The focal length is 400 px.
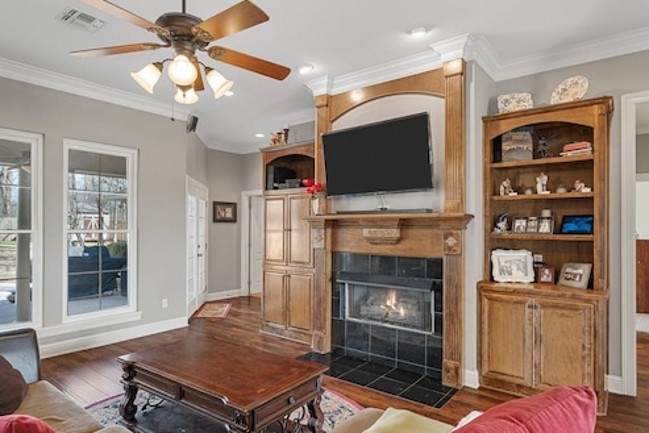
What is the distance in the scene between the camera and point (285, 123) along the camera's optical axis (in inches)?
234

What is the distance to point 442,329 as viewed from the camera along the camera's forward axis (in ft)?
11.6

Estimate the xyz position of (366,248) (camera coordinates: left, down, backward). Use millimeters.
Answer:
(-422, 325, -4101)

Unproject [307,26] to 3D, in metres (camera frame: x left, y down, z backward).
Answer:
(0.14, -1.48, -3.18)

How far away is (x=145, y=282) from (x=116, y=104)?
2134 mm

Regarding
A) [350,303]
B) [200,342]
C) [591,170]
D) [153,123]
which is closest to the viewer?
[200,342]

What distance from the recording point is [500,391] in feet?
10.9

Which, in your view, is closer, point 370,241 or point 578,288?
point 578,288

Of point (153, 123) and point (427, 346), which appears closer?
point (427, 346)

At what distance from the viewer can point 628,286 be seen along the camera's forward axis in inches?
129

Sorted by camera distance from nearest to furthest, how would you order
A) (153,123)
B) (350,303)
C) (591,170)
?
(591,170) → (350,303) → (153,123)

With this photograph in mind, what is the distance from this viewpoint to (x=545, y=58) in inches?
145

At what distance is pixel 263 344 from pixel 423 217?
2409 millimetres

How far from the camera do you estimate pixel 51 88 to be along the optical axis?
4.14 m

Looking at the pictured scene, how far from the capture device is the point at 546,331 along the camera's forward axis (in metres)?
3.16

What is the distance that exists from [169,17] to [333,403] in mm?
2756

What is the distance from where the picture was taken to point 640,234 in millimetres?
7837

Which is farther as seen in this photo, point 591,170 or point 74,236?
point 74,236

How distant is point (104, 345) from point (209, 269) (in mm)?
2897

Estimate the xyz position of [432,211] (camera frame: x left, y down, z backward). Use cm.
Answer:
(-97, -4, -365)

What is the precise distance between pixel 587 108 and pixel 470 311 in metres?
1.88

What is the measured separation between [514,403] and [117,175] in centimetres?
480

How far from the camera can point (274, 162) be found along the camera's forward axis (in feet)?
18.6
